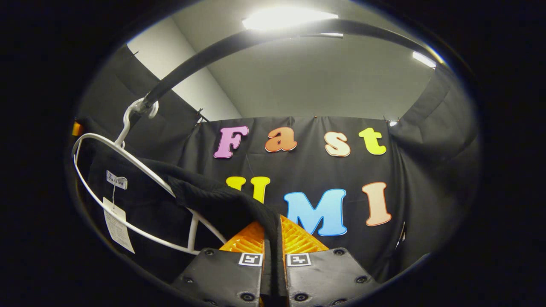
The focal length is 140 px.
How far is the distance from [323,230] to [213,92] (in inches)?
106.82

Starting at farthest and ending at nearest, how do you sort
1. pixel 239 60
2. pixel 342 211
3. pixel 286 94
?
pixel 286 94 > pixel 239 60 > pixel 342 211

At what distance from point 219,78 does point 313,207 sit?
2690mm

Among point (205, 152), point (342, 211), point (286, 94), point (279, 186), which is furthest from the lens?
point (286, 94)

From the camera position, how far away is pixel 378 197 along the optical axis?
54.9 cm

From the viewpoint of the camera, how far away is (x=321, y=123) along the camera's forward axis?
1.01m

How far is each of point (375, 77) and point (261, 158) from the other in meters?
2.42

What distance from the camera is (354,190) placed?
0.63m

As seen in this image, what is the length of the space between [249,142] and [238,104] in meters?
2.05

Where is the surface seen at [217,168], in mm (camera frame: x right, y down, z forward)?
(-421, 97, 948)

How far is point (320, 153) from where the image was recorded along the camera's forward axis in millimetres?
832

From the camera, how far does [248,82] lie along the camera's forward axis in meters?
2.09

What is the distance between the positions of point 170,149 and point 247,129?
0.72 metres

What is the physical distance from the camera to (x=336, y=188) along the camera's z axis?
0.67 metres

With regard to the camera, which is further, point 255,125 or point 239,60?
point 239,60

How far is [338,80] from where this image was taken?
176.1 cm

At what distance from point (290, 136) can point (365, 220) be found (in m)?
0.79

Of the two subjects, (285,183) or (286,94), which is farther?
(286,94)

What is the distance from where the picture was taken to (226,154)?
1002 mm

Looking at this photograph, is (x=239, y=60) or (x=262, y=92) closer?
(x=239, y=60)

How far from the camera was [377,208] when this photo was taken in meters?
0.52

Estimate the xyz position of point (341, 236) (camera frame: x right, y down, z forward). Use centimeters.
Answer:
(32.9, 44.0, 50.3)

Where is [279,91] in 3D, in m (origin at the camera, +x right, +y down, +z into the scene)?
(0.099, -1.339, 2.234)
